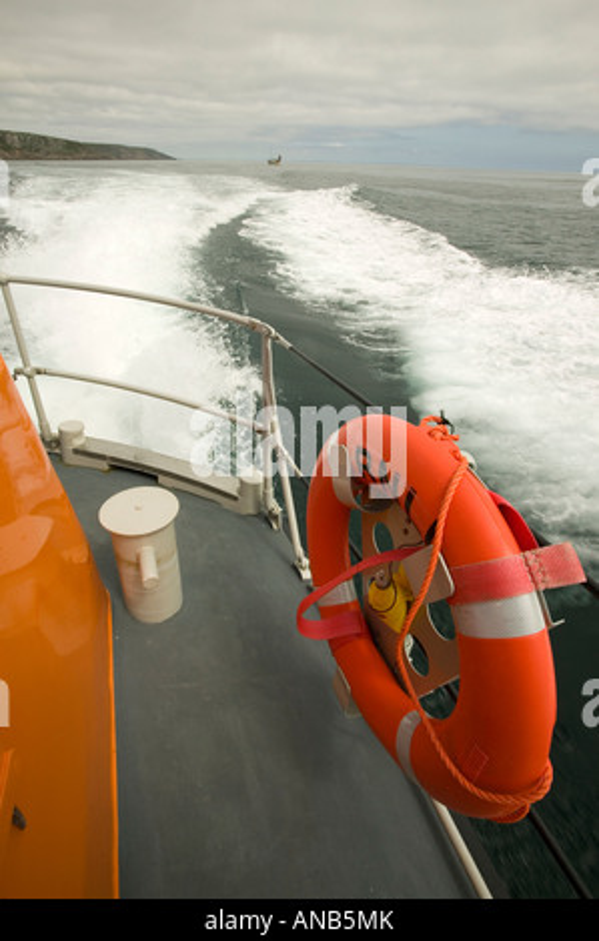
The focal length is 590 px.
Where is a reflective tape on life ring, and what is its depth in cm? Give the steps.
Pixel: (499, 617)
Edge pixels: (453, 619), (541, 615)
Size in pixels = sqrt((541 - 453)^2 + (619 - 615)^2) = 88 px
Actual size ≈ 14.7 cm
Depth = focal length * actual size / size in pixels = 590 * 14.7 / 88 = 98.6 cm
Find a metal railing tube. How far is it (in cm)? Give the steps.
Pixel: (279, 455)
Edge pixels: (263, 335), (301, 571)
Size in pixels = sqrt((301 - 263)^2 + (571 - 335)^2) = 239 px
Actual size ≈ 67.3 cm
Depth = focal length * actual size / size in pixels = 590 * 67.3 / 239 = 166.1 cm
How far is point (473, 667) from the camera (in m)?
1.03
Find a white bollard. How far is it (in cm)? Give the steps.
Pixel: (145, 549)
Edge pixels: (135, 487), (157, 621)
Size in pixels = sqrt((157 - 135)^2 + (621 - 487)^2) = 136 px
Actual size ≈ 34.0 cm
Depth = focal length * actual size / size in pixels = 590 * 34.0 / 136 = 147.5 cm
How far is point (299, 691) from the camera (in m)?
1.50
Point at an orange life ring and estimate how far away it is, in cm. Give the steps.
Pixel: (487, 631)
Edge pixels: (371, 415), (515, 819)
Size in pixels = sqrt((515 - 371)^2 + (819 - 415)^2) = 429 px
Actual size ≈ 74.7 cm
Depth = focal length * actual size / size in pixels = 590 * 74.7 / 429 = 102.7 cm
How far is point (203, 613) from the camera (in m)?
1.67
